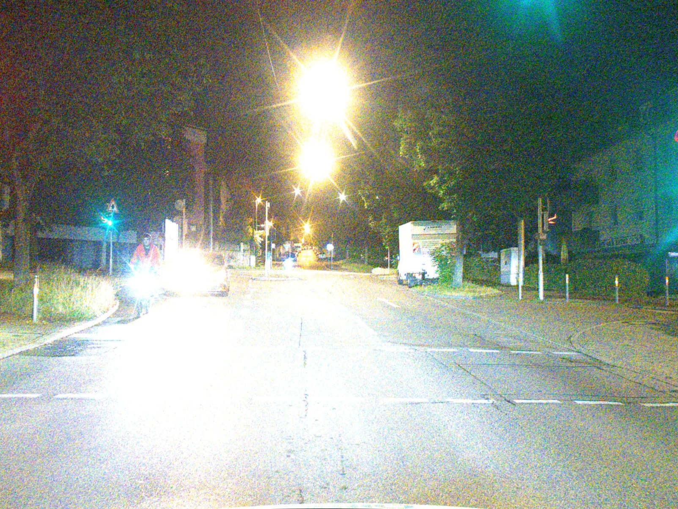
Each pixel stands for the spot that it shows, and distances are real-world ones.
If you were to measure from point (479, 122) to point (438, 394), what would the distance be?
19.0 metres

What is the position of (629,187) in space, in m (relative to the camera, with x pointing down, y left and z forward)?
(-3.71, -16.96, 40.24)

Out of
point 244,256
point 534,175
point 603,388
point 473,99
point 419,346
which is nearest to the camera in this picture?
point 603,388

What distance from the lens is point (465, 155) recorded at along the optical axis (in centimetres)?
2753

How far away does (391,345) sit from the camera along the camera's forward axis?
1186 cm

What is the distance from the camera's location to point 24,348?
10494 millimetres

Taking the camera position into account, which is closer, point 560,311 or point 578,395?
point 578,395

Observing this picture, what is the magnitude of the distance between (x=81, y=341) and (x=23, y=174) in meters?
8.13

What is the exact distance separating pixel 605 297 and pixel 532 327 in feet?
36.0

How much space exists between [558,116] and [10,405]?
84.3 ft

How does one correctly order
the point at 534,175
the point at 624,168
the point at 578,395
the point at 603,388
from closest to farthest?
the point at 578,395 → the point at 603,388 → the point at 534,175 → the point at 624,168

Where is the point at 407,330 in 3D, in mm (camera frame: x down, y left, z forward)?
(1524, -1438, 14544)

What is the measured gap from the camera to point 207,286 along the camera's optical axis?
78.6ft

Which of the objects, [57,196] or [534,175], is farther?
[57,196]

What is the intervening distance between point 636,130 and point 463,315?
82.8ft

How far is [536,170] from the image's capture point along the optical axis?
26.8m

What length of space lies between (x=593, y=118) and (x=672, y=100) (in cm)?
1228

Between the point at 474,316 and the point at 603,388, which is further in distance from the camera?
the point at 474,316

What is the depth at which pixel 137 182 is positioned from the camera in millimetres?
47443

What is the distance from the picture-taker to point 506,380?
8642 mm

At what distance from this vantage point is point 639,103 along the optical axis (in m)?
40.3

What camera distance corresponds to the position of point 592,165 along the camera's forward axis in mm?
45582

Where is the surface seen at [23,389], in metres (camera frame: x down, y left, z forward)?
(1.47, 3.61, 7.76)
